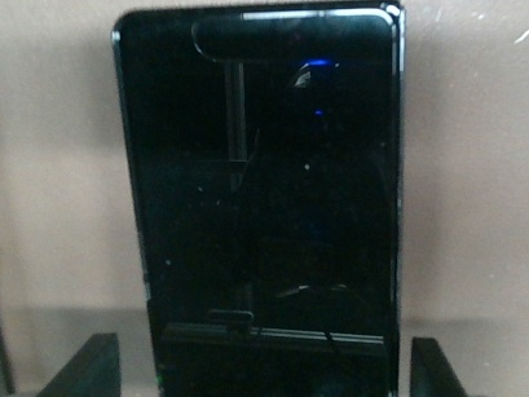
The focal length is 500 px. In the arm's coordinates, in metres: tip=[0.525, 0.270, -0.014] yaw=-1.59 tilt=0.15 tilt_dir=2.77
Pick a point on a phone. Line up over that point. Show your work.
Phone: pixel (261, 179)
Where the gripper would land: (270, 349)
Error right in the picture ≈ 0.003 m
Error up in the picture ≈ 0.065 m
Picture right, in the arm's axes = (cos(yaw), sin(yaw)) = (cos(-1.59), sin(-1.59)) = (-0.019, -1.000)
Picture up, in the arm's axes = (-sin(yaw), cos(yaw)) = (1.000, -0.019)
Move = error right × picture right + error up × picture up = 0.003 × (-0.019, -1.000) + 0.065 × (1.000, -0.019) = (0.065, -0.004) m
Target = tip + move = (0.525, 0.270) + (0.065, -0.004) = (0.590, 0.266) m
Distance to move = √(0.065² + (-0.004)²) = 0.065 m
Already lined up (within 0.02 m)? 0.065 ≥ 0.02, so no
